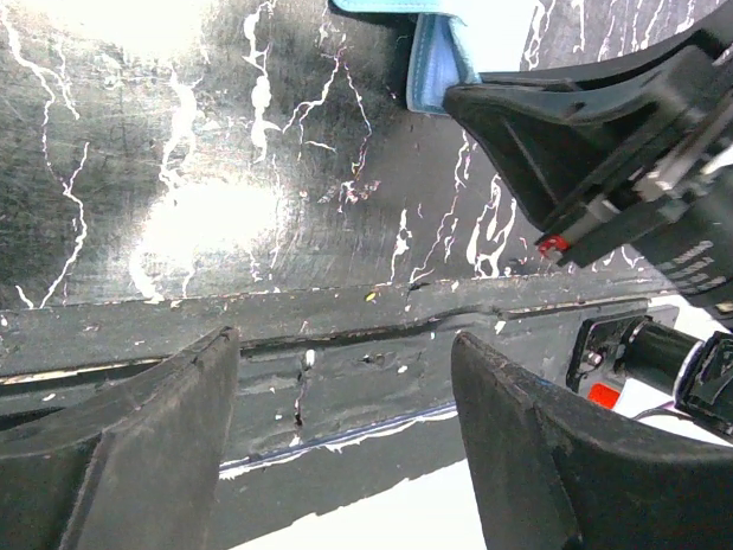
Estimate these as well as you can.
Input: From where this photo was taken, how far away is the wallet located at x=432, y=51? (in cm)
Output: 24.7cm
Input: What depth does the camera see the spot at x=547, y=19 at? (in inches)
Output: 12.2in
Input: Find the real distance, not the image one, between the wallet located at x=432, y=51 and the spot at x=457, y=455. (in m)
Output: 0.299m
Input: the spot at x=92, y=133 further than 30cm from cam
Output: no
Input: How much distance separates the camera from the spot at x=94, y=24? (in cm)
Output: 17.2cm
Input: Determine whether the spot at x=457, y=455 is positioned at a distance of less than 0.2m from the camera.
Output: no
